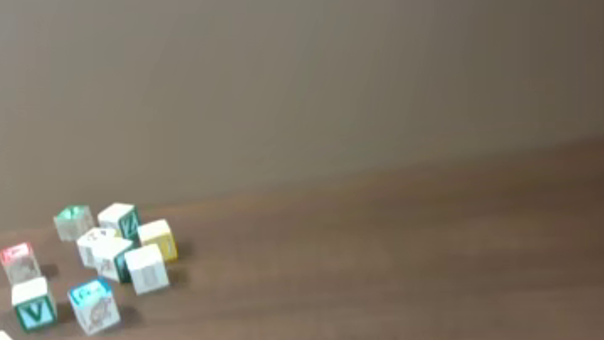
Give the depth of point (397, 236) relative to the camera.
1: 0.352 m
2: 0.725 m
3: 0.505 m
4: 0.245 m
-> 3
Give an estimate of the distance between point (68, 256) and point (512, 207).
1: 0.439 m
2: 0.287 m
-> 1
How far off is point (22, 334) from whoever took this picture?
1: 0.421 m
2: 0.751 m
-> 1
Along the viewing direction, how far away is point (68, 256)?
1: 0.541 m
2: 1.057 m
3: 2.066 m
4: 0.277 m
-> 1
